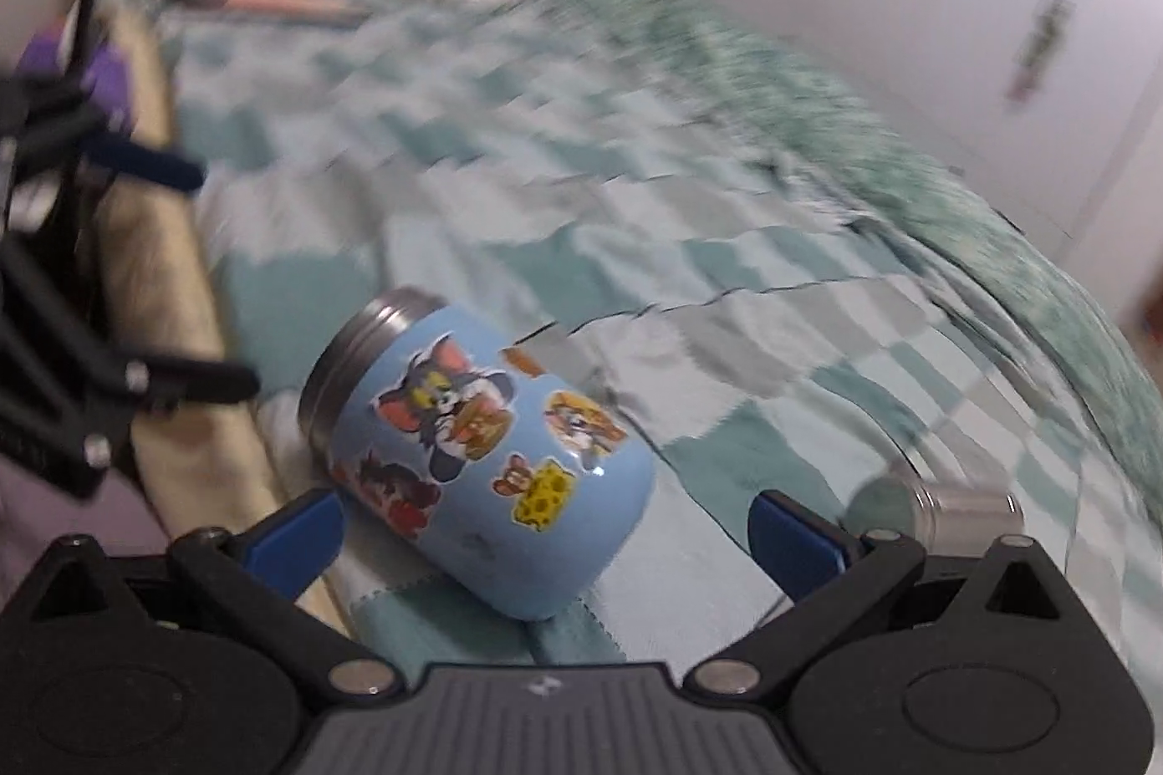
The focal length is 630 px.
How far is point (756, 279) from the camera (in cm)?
56.3
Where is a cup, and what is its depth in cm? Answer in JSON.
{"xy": [480, 456], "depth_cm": 19.7}
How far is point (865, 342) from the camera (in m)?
0.577
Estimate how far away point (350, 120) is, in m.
0.482
